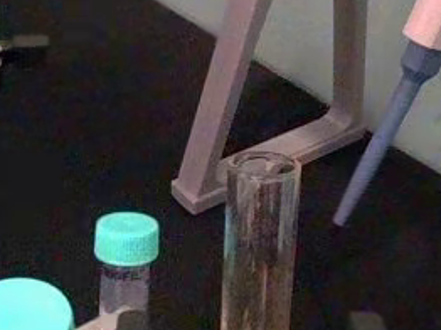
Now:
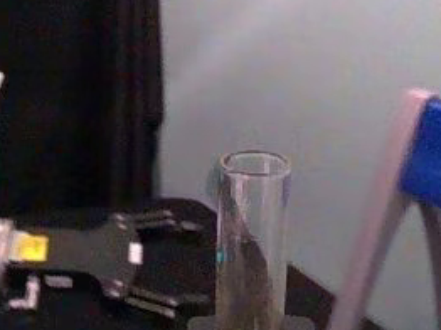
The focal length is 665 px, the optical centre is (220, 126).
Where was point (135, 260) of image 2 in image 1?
out of view
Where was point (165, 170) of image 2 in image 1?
out of view
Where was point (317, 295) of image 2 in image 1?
[189, 32]
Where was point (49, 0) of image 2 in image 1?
out of view
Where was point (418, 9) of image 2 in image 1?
out of view
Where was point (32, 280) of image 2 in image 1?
out of view
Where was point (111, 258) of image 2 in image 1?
out of view
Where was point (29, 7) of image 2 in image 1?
out of view
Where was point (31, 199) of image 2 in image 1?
out of view
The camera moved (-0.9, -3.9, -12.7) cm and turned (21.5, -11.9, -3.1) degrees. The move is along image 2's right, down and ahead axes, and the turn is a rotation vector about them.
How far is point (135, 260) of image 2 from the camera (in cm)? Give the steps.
In image 1: out of view, so can't triangulate
Estimated depth ~ 50.3 cm
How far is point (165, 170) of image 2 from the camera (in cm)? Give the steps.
In image 1: out of view, so can't triangulate
Estimated depth ~ 114.4 cm
